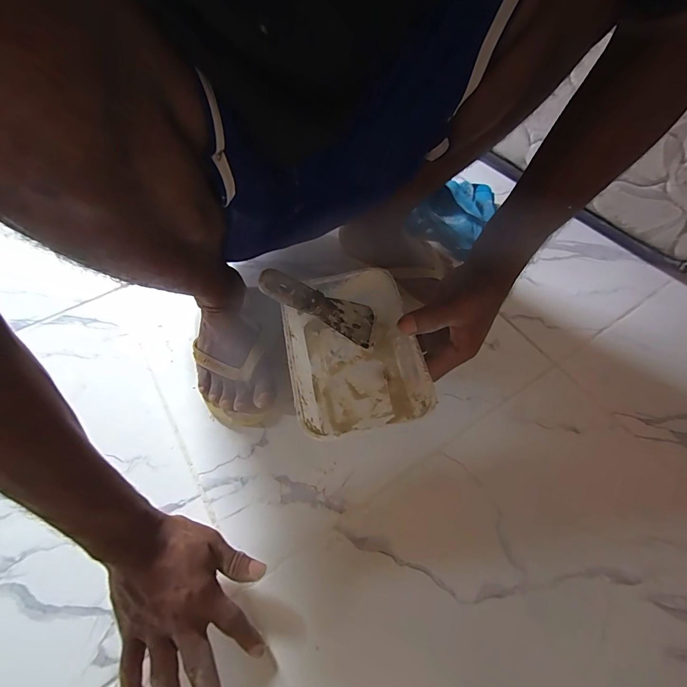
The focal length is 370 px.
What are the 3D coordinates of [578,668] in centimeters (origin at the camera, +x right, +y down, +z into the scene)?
(22.6, 31.2, 35.4)

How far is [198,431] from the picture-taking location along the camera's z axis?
48.1 cm

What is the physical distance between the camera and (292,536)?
1.365ft

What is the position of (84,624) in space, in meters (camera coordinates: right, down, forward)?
(-0.263, 0.285, 0.374)

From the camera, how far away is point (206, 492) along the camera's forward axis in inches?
17.36

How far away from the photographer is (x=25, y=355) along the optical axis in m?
0.29

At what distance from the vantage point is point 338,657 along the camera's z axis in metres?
0.36

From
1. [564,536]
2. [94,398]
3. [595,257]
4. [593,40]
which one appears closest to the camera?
[593,40]

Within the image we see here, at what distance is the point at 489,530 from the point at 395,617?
0.14m

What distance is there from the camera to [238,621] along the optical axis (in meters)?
0.34

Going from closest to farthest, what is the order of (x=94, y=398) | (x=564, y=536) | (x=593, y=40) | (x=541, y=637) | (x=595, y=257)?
(x=593, y=40)
(x=541, y=637)
(x=564, y=536)
(x=94, y=398)
(x=595, y=257)

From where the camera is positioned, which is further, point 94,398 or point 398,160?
point 94,398

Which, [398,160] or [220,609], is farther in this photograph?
[398,160]

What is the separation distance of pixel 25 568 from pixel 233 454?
0.24 metres

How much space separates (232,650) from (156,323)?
0.43m

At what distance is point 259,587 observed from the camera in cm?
39.1

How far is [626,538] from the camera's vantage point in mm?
414

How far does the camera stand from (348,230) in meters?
0.61

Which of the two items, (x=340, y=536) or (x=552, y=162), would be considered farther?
(x=340, y=536)

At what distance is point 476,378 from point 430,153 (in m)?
0.30

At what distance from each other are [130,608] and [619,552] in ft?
1.64

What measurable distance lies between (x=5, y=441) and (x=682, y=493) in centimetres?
68.1

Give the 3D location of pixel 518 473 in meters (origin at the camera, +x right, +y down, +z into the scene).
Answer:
(0.216, 0.160, 0.453)
